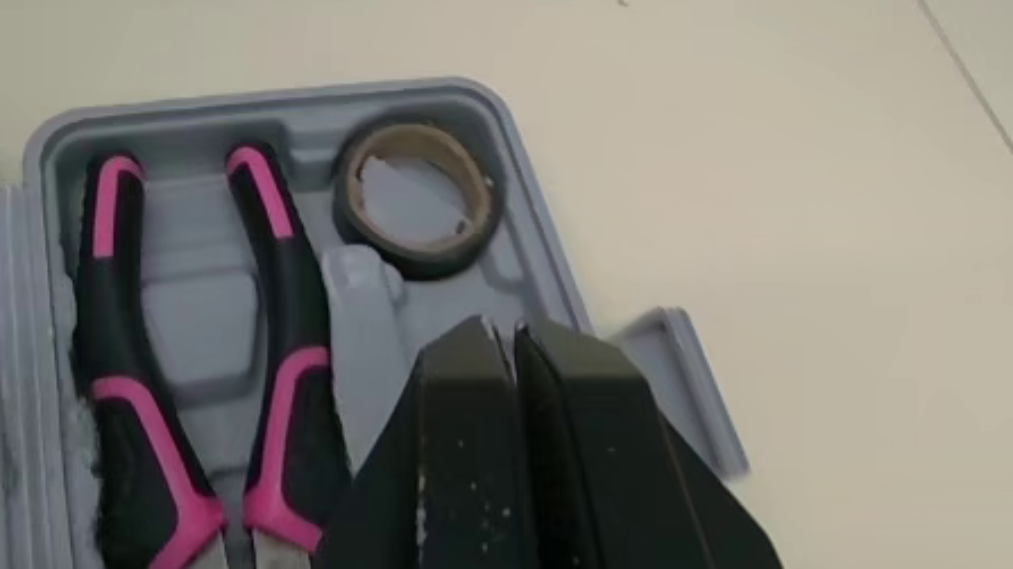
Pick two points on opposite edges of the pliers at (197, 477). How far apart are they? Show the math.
Actual span ~ 4.7 cm
Edges: (100, 490), (345, 459)
Apparent span = sqrt((345 - 100)**2 + (490 - 459)**2) = 247 px
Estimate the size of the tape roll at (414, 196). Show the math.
Actual span ~ 4.2 cm
Edges: (342, 152), (487, 241)
Apparent span = sqrt((487 - 342)**2 + (241 - 152)**2) = 170 px
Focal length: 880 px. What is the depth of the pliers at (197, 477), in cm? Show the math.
Depth = focal length * actual span / apparent span = 880 * 4.7 / 247 = 16.7 cm
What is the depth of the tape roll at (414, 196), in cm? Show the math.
Depth = focal length * actual span / apparent span = 880 * 4.2 / 170 = 21.7 cm
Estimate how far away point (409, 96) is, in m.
0.225
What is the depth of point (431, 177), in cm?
23.1
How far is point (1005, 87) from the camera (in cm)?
32.1
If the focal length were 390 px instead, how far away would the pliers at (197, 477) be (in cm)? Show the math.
Depth = focal length * actual span / apparent span = 390 * 4.7 / 247 = 7.4 cm
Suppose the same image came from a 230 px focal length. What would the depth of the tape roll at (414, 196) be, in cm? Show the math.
Depth = focal length * actual span / apparent span = 230 * 4.2 / 170 = 5.7 cm
